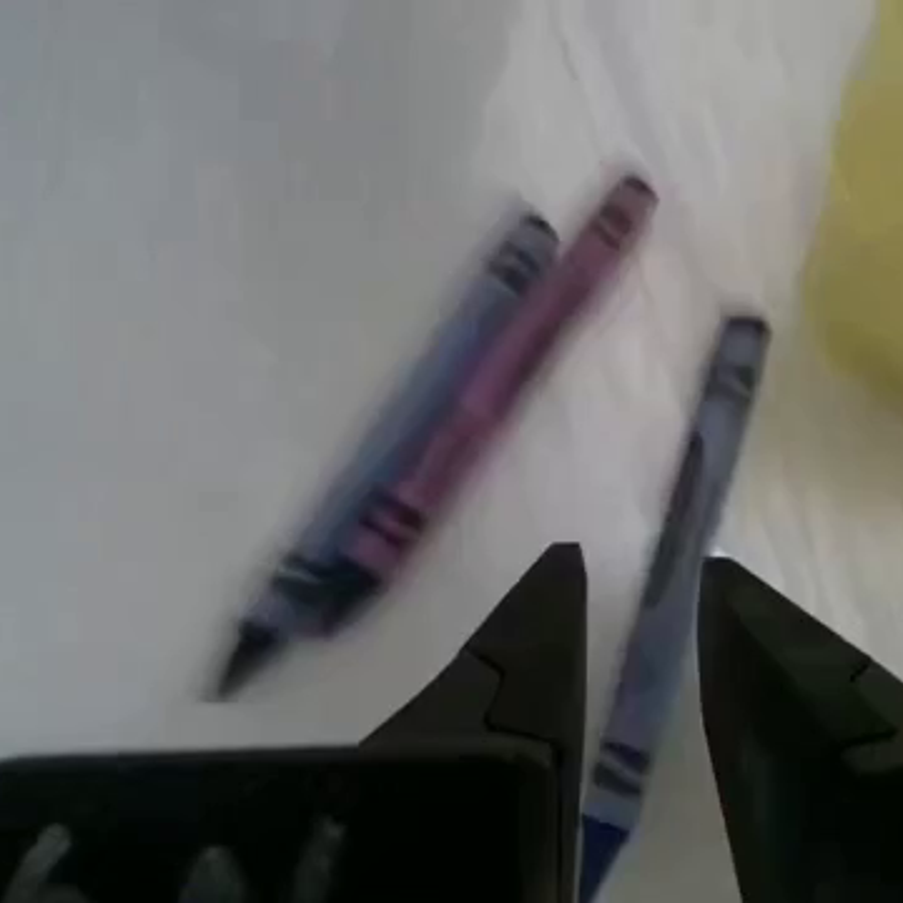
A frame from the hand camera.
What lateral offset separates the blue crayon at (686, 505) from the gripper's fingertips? right 1.1 centimetres
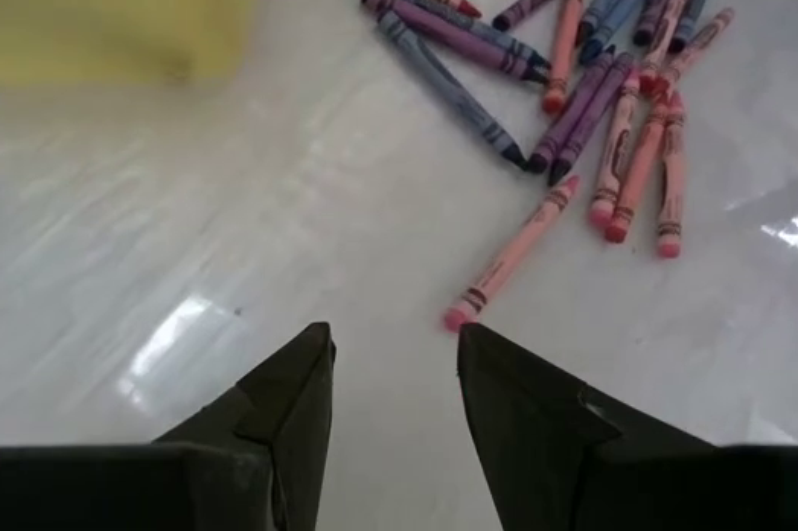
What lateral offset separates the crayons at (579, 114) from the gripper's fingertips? right 9.5 centimetres
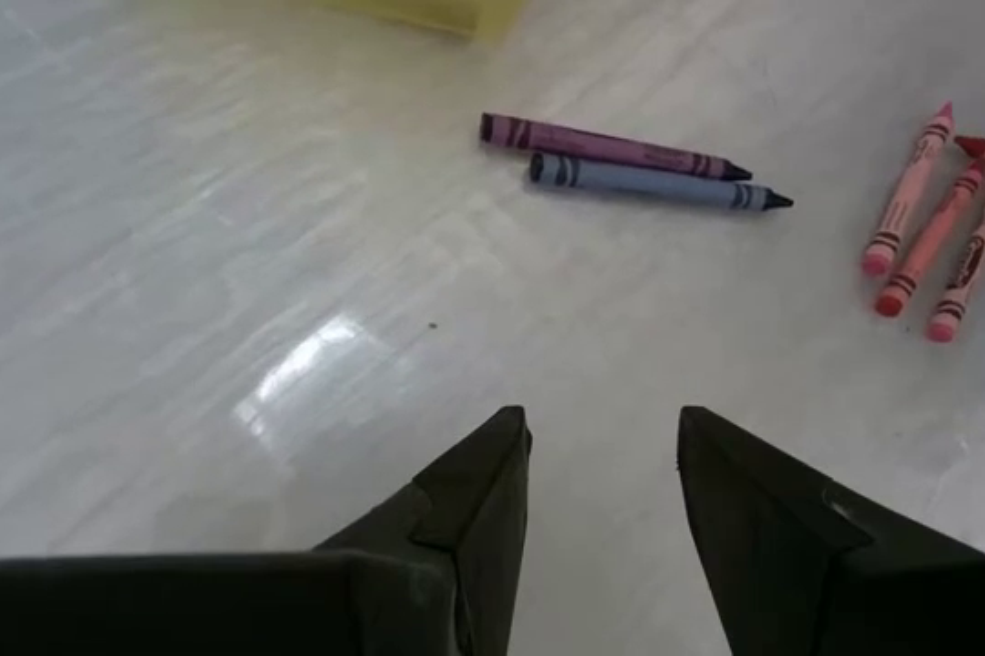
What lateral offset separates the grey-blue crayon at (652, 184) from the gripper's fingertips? right 2.2 centimetres
